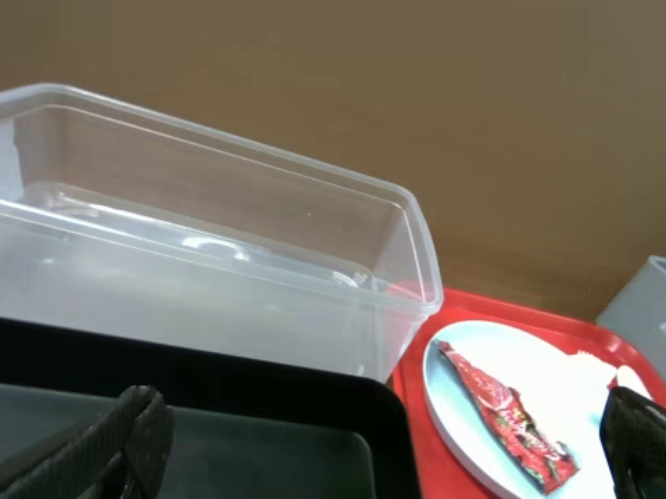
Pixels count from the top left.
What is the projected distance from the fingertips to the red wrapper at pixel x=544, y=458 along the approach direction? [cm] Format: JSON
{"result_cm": 14.6}
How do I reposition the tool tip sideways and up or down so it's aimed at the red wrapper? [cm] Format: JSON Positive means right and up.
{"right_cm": 11.0, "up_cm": -19.5}
